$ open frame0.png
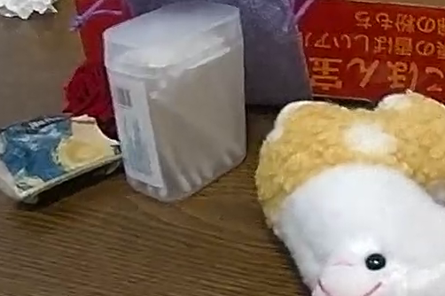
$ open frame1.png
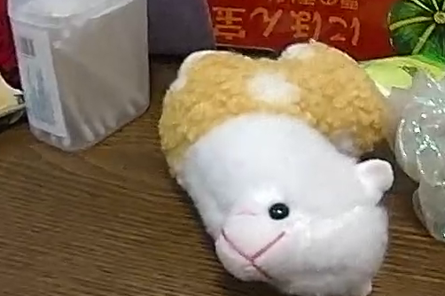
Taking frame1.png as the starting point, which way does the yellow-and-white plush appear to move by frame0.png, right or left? Right.
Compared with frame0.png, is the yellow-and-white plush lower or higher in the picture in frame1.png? Higher.
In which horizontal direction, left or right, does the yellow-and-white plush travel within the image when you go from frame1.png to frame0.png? Right.
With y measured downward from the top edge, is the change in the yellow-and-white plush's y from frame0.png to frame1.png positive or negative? Negative.
